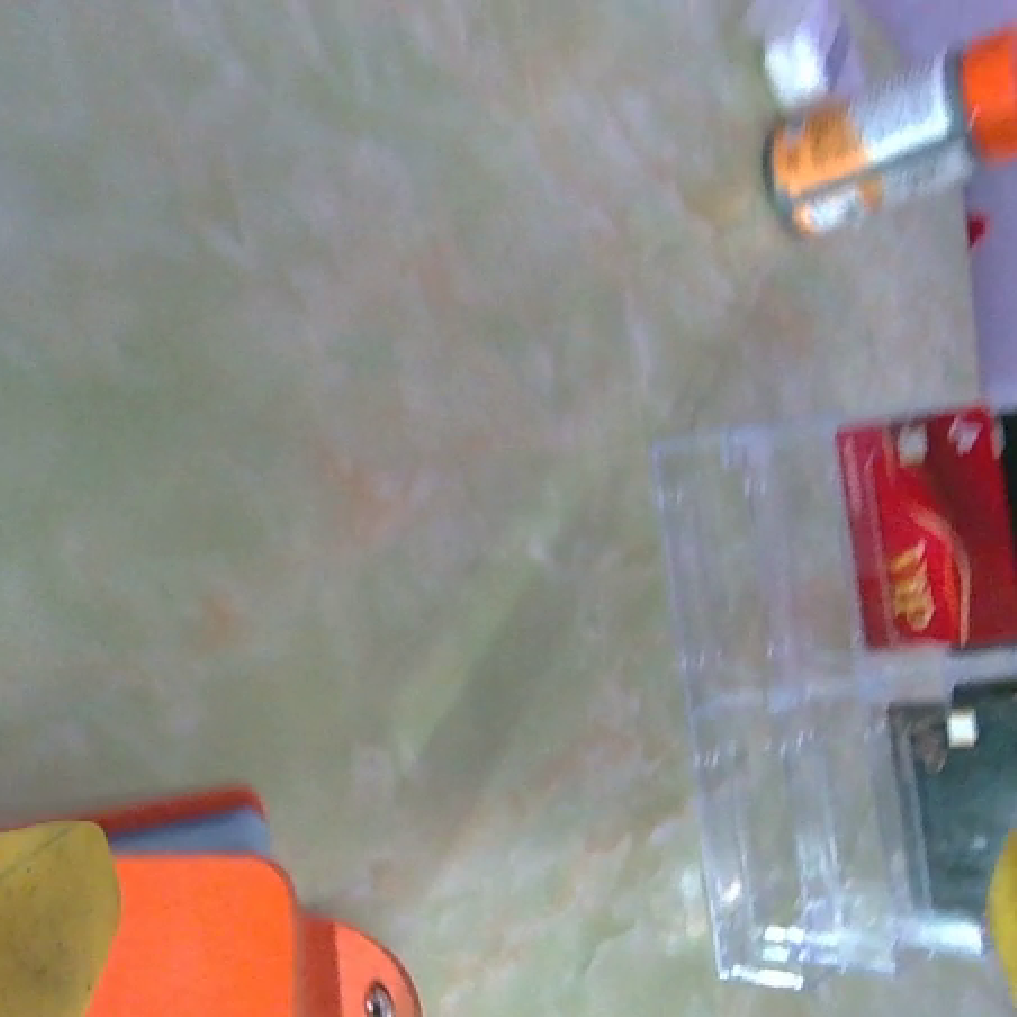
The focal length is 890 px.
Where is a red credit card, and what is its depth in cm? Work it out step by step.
Position in the image: (928, 505)
Opposite edges: (915, 420), (947, 645)
Span in pixels = √((947 − 915)² + (645 − 420)²) = 227 px
True span ≈ 8.3 cm
Distance from the camera = focal length × true span / span in pixels = 890 × 8.3 / 227 = 32.5 cm
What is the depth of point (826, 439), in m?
0.338
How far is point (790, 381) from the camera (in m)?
0.415
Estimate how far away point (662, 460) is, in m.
0.330
